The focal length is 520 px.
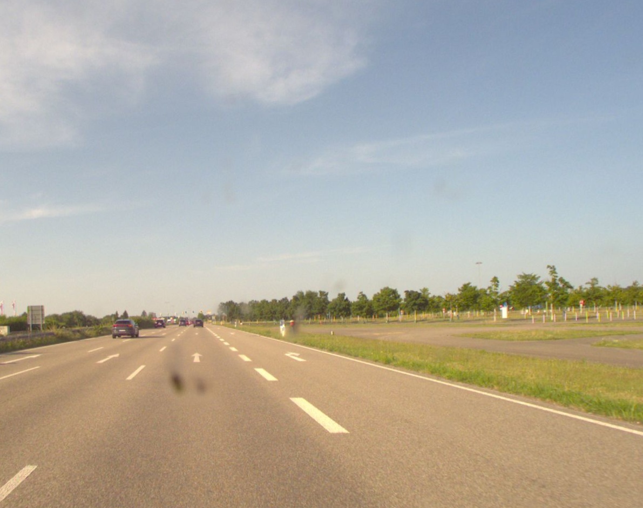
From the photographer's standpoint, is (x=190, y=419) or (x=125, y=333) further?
(x=125, y=333)

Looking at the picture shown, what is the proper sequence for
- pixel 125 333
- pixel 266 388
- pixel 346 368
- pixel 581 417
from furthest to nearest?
pixel 125 333
pixel 346 368
pixel 266 388
pixel 581 417

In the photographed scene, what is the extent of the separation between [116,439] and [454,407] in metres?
5.67

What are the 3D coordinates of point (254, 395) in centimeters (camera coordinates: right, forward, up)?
(-136, 1006, -273)

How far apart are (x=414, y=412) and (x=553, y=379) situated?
19.7ft

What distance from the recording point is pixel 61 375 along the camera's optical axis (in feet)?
42.3

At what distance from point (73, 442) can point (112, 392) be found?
453 centimetres

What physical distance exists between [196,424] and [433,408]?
400 cm

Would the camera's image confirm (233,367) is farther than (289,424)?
Yes

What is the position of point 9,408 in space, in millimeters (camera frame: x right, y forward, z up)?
(-5268, 7733, -2559)

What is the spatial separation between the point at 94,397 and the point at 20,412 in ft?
5.69

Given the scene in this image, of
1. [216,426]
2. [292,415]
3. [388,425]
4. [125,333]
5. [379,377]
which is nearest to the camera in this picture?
[216,426]

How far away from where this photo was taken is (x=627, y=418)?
8555 mm

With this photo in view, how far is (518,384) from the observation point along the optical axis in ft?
37.7

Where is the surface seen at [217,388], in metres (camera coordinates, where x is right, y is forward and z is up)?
(-2.28, 10.97, -2.87)

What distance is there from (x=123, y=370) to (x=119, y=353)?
26.4 ft

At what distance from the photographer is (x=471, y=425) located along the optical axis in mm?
7780

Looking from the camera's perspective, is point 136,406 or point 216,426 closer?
point 216,426

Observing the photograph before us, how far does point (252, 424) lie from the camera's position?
7.20m

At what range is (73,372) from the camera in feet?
44.5

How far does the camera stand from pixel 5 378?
1209 centimetres

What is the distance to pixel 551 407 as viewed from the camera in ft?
31.3

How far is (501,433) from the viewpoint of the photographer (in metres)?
7.27
